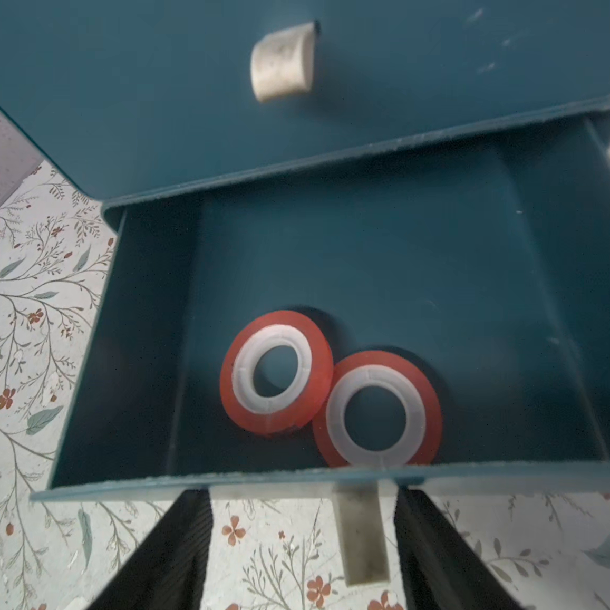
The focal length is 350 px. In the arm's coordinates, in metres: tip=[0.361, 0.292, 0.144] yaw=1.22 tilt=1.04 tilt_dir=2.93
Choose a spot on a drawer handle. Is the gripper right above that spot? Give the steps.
Drawer handle: pixel (361, 539)
Going straight down, the gripper lands at: (356, 532)
Offset right in the picture ≈ 0.013 m
Offset up in the picture ≈ -0.006 m
Picture right, in the arm's axes = (cos(yaw), sin(yaw)) = (cos(1.22), sin(1.22)) = (0.344, 0.939)
Picture up, in the arm's axes = (-sin(yaw), cos(yaw)) = (-0.939, 0.344)
Move = offset right · picture right + offset up · picture up = 0.013 · (0.344, 0.939) + (-0.006) · (-0.939, 0.344) = (0.010, 0.010) m
Goal = tip + move = (0.361, 0.292) + (0.010, 0.010) = (0.371, 0.302) m
Length of the move = √(0.010² + 0.010²) = 0.014 m
Lined up (within 0.02 m)? 0.014 < 0.02, so yes
